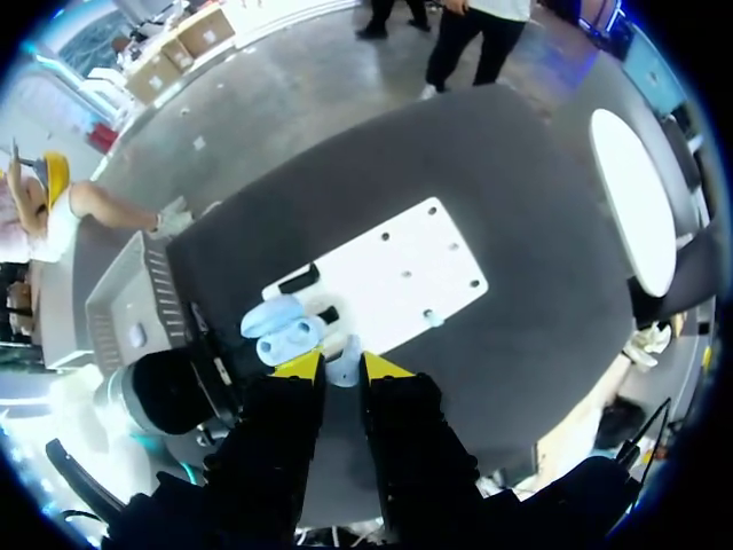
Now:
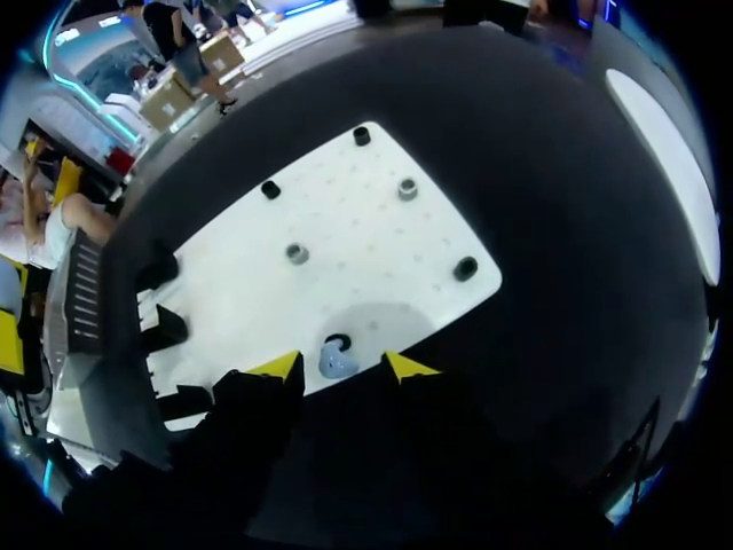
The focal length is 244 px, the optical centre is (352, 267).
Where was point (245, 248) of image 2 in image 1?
[373, 268]
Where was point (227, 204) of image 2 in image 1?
[347, 236]
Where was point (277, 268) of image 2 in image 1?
[396, 280]
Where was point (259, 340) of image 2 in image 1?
[388, 315]
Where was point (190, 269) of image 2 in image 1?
[328, 278]
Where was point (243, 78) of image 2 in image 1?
[234, 51]
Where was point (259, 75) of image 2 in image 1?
[251, 49]
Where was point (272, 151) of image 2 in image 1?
[372, 203]
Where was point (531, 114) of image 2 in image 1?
[518, 192]
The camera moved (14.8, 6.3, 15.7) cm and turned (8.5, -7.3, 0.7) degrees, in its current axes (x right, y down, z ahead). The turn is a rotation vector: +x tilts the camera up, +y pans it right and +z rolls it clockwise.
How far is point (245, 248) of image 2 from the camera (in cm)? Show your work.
In image 1: (373, 268)
Lens distortion: too large to triangulate
Depth ≈ 16.4 cm
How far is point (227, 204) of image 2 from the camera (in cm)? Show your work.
In image 1: (347, 236)
Lens distortion: too large to triangulate
Depth ≈ 19.1 cm
